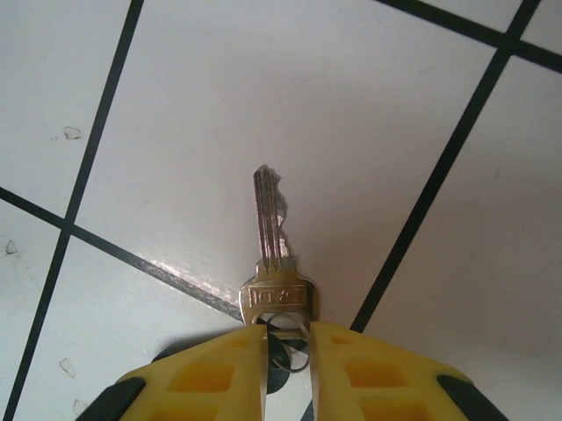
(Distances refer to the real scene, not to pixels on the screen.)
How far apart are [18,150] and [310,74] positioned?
100mm

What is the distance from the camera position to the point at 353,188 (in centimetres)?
9.9

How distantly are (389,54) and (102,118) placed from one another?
0.288ft

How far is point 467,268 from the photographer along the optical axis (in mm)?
97

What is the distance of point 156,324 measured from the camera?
0.116 m

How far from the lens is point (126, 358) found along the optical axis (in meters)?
0.120

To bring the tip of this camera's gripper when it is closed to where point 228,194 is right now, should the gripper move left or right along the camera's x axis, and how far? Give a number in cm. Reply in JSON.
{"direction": "left", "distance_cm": 1.8}

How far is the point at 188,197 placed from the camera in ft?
0.353

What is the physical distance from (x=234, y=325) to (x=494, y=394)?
8.0 cm

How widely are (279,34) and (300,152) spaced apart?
0.033 m

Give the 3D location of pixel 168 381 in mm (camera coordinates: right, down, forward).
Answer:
(-21, 31, 64)

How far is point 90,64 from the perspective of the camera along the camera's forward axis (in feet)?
0.350

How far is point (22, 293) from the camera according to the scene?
0.405 feet

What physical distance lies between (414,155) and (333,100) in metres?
0.027

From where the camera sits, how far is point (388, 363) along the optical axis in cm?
7.0

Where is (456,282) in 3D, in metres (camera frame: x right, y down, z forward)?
(0.050, 0.019, 0.098)

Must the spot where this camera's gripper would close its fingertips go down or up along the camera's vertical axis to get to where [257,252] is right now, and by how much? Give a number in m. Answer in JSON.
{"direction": "up", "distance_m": 0.023}

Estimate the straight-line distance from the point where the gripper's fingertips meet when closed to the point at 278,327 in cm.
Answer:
1.5

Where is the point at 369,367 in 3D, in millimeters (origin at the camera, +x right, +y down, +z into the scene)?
(18, 32, 71)

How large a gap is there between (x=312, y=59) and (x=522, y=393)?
0.369 feet

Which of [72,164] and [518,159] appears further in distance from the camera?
[72,164]

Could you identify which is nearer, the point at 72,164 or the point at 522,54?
the point at 522,54

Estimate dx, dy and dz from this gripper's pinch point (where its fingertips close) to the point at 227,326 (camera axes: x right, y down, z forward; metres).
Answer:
(-0.019, 0.002, 0.019)

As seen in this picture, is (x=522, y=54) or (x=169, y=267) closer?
(x=522, y=54)

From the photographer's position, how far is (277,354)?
0.108m
